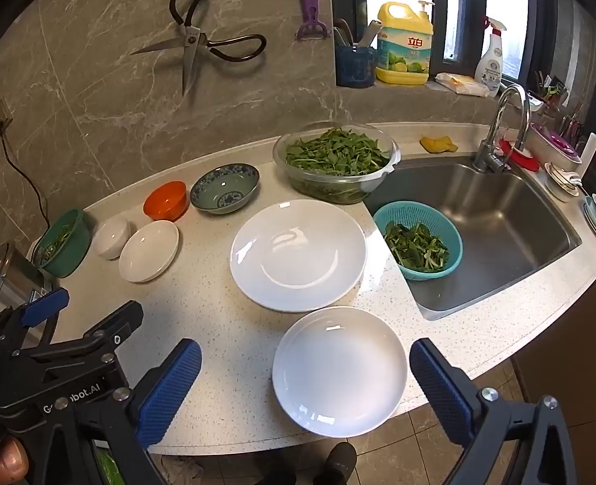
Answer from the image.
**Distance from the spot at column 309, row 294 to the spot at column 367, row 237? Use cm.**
About 15.3 centimeters.

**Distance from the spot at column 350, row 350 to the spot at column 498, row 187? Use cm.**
About 72.1 centimeters.

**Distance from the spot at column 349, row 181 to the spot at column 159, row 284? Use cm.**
About 38.7 centimeters.

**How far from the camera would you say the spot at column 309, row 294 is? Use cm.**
That's 37.3 centimeters.

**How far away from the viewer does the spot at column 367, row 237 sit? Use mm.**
About 440 millimeters from the camera.

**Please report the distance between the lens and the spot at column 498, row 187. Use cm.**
The depth is 60.8 centimeters.

